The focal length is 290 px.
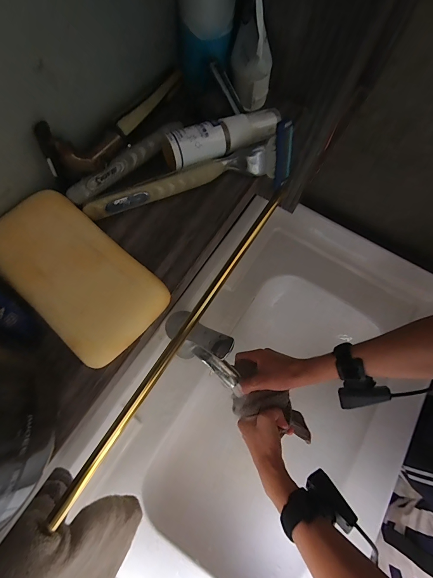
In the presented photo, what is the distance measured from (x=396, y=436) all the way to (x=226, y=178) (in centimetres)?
67.0

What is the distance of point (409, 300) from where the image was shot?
613 millimetres

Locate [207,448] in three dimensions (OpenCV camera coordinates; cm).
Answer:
(-1.9, 33.0, 60.7)

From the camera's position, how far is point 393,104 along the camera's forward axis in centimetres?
44.0

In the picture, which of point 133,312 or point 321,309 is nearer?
point 133,312

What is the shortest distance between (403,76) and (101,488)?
0.749 metres

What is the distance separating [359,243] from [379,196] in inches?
4.00

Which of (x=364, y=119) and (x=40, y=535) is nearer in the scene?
(x=40, y=535)

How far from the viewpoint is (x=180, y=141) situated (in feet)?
0.558

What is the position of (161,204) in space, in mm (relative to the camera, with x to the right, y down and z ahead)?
(-34, -52, 180)

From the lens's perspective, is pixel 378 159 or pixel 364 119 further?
pixel 378 159

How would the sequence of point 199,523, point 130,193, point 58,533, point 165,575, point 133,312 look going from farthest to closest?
point 199,523 → point 165,575 → point 58,533 → point 130,193 → point 133,312

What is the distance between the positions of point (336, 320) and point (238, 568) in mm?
467

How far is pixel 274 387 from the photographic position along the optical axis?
0.465 m

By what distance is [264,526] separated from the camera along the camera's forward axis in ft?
1.794

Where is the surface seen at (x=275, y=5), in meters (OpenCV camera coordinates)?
(0.036, -0.170, 0.176)

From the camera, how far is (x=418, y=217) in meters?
0.585

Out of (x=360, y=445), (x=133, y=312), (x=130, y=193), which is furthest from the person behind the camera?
(x=360, y=445)

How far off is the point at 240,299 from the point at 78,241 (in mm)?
501

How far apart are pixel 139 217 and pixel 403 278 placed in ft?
2.018

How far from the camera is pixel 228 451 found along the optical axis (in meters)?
0.621

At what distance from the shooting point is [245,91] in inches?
7.92

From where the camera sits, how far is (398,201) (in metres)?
0.582
